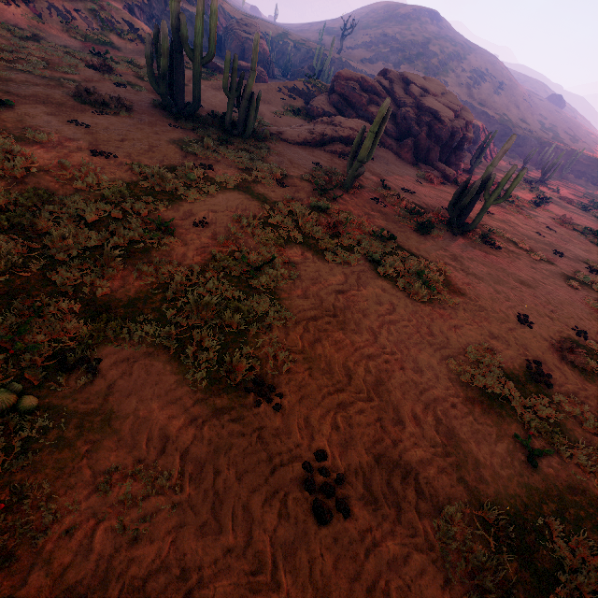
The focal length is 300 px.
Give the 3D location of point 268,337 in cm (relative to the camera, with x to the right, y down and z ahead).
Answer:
(-56, 71, 548)

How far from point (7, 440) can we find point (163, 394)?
5.27 ft

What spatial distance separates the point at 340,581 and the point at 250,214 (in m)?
7.61

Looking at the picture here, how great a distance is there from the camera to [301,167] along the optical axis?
1341 centimetres

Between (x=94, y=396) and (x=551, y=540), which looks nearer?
(x=94, y=396)

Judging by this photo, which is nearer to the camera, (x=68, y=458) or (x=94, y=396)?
(x=68, y=458)

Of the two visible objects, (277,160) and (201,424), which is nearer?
(201,424)

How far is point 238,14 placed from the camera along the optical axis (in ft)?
165

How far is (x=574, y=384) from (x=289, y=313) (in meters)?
7.06

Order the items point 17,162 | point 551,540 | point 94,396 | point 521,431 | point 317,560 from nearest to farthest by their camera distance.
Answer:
point 317,560
point 94,396
point 551,540
point 521,431
point 17,162

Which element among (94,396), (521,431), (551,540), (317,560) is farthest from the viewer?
(521,431)

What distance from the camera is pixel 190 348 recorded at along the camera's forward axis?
188 inches

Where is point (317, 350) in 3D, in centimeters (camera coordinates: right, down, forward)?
(34, 97, 559)

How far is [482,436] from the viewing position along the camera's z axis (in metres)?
5.19

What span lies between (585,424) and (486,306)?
360cm

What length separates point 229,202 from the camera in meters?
8.83

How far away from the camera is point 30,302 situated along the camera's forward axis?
182 inches

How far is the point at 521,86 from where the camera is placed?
72.9 meters

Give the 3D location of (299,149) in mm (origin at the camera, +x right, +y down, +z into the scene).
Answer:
(24, -7780, 15609)

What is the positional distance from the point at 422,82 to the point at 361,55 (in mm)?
48662

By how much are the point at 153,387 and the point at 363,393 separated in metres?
3.32

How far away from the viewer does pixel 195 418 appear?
4055 millimetres

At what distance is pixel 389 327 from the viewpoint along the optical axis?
676 centimetres
